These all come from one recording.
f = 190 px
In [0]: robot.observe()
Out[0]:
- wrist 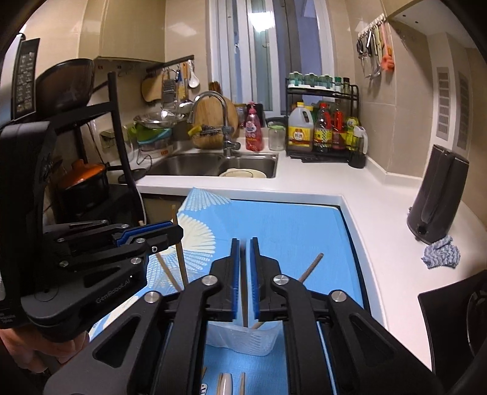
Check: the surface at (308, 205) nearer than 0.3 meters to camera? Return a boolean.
false
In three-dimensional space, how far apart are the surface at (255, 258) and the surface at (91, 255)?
0.102 meters
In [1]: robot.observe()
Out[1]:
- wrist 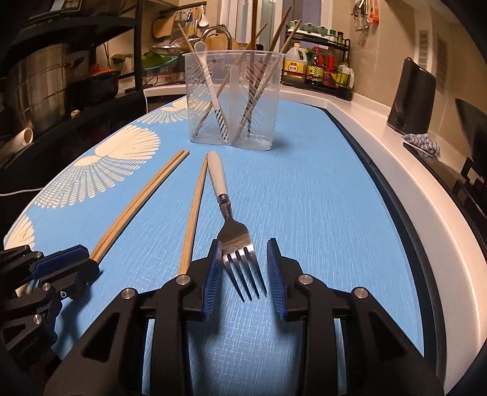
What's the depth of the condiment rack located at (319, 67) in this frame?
0.802 meters
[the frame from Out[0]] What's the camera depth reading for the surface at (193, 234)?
0.498 meters
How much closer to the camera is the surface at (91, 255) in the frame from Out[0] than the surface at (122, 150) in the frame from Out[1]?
0.185 meters
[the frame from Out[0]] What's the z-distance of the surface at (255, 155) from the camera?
1.021 meters
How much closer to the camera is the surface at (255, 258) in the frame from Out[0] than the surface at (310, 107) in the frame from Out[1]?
0.491 meters
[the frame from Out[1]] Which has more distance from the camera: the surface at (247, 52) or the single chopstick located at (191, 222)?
the surface at (247, 52)
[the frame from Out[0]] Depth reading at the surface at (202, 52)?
0.886 meters
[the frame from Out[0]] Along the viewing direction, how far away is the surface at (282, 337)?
0.249 meters
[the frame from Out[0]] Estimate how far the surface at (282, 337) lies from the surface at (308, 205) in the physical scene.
0.422 meters
